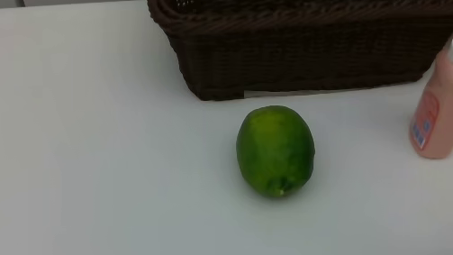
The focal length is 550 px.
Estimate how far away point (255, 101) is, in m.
0.53
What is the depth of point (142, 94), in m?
0.54
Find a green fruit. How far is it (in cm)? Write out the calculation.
Position in the image: (276, 151)
Edges: (275, 105), (275, 197)
Size in the image = 197 - 105 = 92 px
True size ~ 7.4 cm
Depth = focal length * true size / size in the image = 550 * 7.4 / 92 = 44.2 cm
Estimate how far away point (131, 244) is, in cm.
42.7
